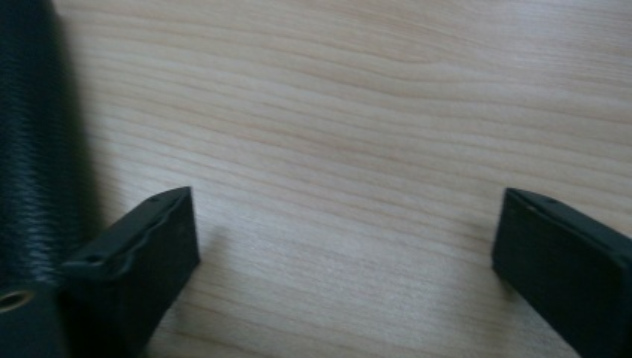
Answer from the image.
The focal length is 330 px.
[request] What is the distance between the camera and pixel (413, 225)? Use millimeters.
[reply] 102 mm
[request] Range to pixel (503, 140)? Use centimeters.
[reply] 11.5 cm
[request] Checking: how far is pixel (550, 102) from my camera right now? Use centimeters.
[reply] 12.3 cm
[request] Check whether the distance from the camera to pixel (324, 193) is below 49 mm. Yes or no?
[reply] no
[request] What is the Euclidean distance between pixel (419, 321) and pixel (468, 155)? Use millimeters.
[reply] 58 mm
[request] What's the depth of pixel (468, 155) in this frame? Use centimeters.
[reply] 11.3 cm
